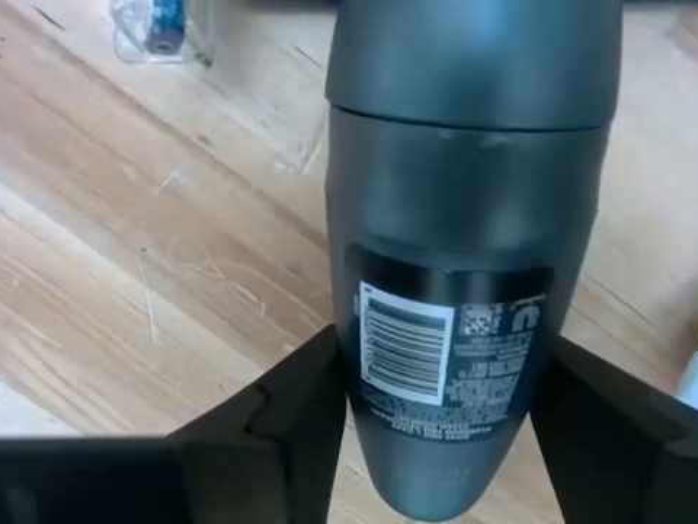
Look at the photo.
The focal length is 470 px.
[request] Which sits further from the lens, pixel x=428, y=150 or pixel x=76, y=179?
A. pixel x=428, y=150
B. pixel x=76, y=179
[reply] B
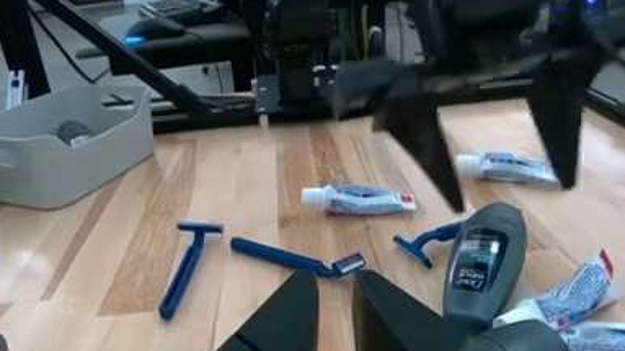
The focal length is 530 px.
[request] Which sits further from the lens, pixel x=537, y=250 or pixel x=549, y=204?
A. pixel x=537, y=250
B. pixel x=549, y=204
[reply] B
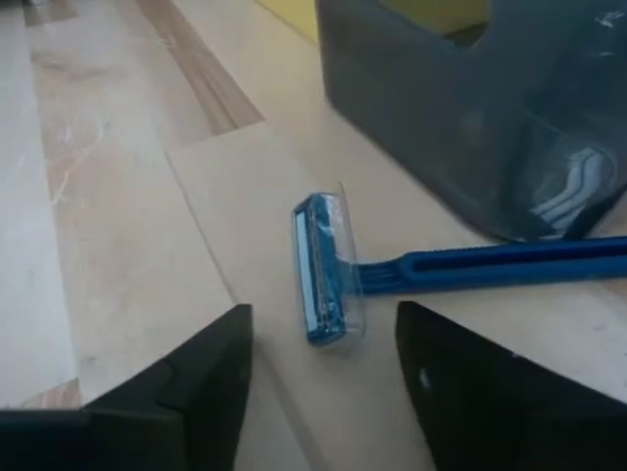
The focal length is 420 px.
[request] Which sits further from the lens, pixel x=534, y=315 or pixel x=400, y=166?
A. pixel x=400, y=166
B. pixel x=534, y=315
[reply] A
